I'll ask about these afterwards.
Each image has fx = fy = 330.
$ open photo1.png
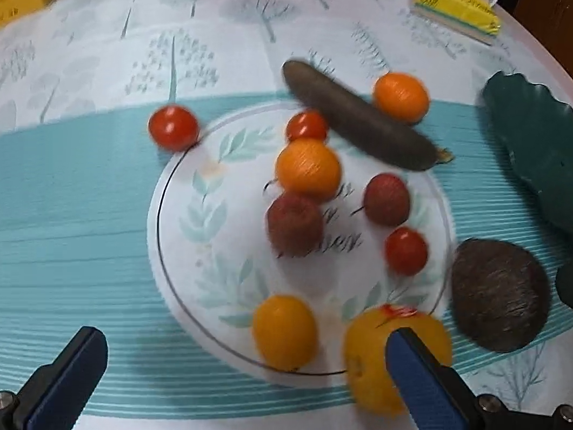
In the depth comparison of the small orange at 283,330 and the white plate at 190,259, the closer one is the small orange.
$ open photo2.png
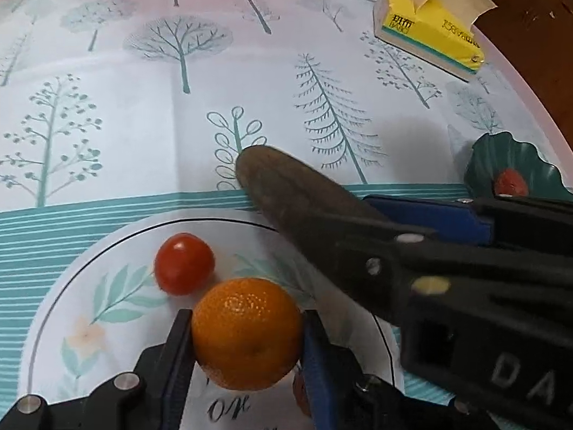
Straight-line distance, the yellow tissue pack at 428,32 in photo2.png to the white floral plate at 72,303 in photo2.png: 42.0 cm.
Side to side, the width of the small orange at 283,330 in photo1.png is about 3.0 cm.
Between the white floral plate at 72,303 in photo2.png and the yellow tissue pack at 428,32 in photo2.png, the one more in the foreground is the white floral plate.
